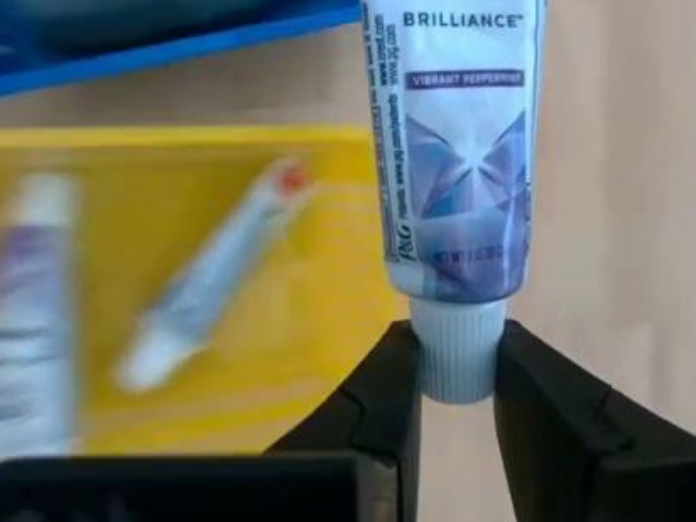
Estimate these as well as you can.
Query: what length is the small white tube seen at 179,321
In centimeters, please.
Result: roughly 10.6 centimeters
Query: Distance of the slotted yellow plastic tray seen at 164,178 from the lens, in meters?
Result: roughly 0.206 meters
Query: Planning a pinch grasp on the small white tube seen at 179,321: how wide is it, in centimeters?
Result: roughly 2.1 centimeters
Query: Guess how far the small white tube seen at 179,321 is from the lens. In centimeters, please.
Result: roughly 19.9 centimeters
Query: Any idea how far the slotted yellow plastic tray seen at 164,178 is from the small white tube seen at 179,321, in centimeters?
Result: roughly 5.4 centimeters
